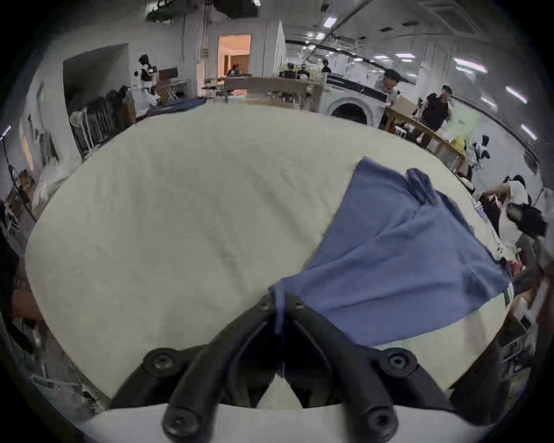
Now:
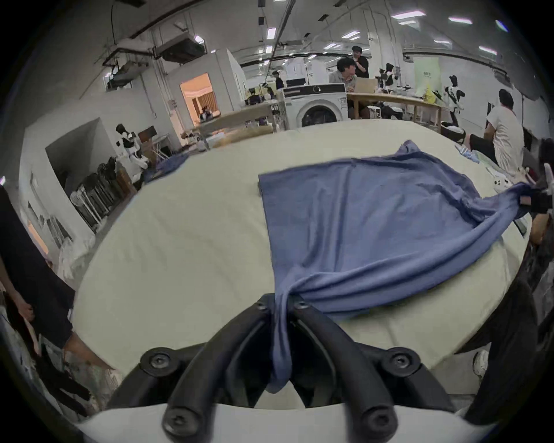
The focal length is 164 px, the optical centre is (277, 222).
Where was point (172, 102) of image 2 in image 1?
[204, 51]
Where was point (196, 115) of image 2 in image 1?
[223, 71]
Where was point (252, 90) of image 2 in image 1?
[291, 65]
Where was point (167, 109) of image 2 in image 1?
[197, 56]
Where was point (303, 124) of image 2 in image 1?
[332, 114]
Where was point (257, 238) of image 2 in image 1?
[279, 216]
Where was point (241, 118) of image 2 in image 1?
[272, 86]
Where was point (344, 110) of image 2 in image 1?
[377, 119]
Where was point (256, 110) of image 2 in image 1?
[290, 84]
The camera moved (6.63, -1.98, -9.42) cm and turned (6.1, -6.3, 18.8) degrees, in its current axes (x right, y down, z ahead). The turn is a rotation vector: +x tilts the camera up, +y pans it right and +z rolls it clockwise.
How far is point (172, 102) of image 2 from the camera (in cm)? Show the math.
Match in image 1: (204, 51)
Lens distortion: too large to triangulate
Estimated depth: about 398.6 cm
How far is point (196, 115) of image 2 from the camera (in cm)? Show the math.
Match in image 1: (223, 71)
Lens distortion: too large to triangulate
Estimated depth: about 474.6 cm
